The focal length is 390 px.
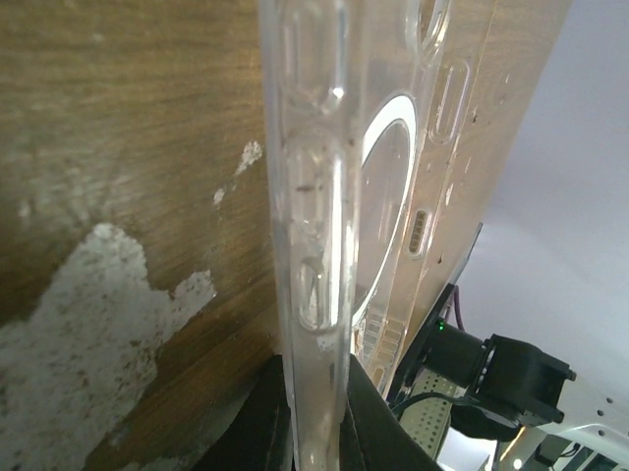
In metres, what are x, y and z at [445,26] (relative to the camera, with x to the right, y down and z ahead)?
(0.035, -0.057, 0.102)

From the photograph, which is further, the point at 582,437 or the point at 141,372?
the point at 582,437

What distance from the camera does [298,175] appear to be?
6.5 cm

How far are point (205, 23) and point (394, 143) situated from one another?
71mm

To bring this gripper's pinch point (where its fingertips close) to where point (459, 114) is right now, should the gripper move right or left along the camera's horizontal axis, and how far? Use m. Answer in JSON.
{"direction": "right", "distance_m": 0.061}

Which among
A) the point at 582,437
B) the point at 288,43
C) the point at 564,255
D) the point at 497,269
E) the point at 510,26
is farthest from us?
the point at 497,269

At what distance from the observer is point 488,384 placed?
1.356 ft

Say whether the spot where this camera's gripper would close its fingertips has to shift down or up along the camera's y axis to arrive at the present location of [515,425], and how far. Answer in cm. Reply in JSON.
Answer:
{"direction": "down", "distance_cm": 16.7}

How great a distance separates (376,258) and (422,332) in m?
0.35

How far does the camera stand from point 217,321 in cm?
6.4

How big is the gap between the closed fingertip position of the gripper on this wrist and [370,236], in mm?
45

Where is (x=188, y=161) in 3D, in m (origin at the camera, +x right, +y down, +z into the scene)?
(-0.014, -0.009, 0.045)

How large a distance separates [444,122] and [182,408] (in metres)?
0.13

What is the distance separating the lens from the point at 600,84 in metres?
0.53

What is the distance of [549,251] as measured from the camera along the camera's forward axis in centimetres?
65.1

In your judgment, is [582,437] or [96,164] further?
[582,437]

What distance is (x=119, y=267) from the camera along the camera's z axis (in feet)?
0.14

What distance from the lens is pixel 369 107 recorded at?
78 mm

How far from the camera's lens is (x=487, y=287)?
2.421ft

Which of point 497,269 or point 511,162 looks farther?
point 497,269

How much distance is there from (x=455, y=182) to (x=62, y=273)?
0.23 m

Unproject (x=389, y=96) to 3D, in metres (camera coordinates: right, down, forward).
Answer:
(0.017, -0.032, 0.086)

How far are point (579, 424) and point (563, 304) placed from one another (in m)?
0.35

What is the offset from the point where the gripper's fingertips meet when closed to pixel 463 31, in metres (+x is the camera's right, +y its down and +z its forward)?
(0.046, -0.099, 0.023)

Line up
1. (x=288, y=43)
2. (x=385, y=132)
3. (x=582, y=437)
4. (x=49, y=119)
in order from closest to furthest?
(x=49, y=119), (x=288, y=43), (x=385, y=132), (x=582, y=437)

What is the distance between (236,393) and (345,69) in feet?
0.22

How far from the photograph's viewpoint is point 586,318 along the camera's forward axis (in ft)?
2.16
